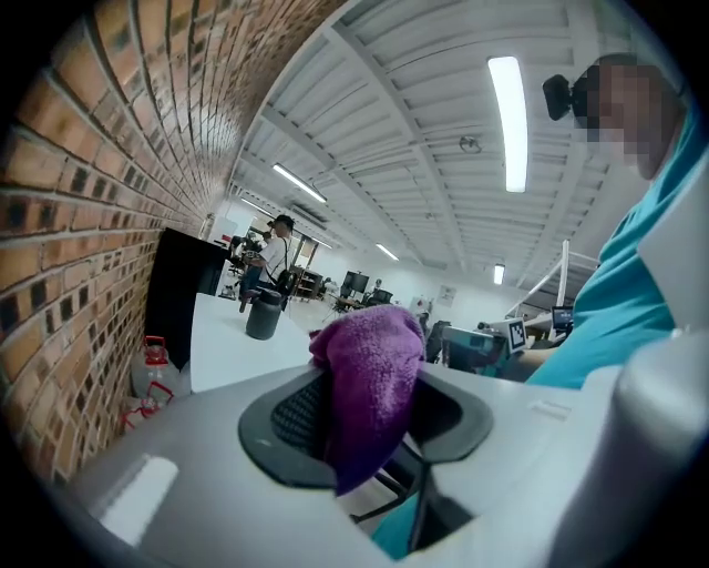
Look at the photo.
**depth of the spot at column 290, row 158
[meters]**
approx. 2.617 meters

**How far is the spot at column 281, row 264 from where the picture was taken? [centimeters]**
approx. 155.8 centimeters

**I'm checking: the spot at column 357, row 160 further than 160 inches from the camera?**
nope

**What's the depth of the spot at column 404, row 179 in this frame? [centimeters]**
approx. 228.9 centimeters

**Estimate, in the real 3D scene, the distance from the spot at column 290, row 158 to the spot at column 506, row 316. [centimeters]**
approx. 589.8 centimeters

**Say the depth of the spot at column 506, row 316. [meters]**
approx. 3.294 meters

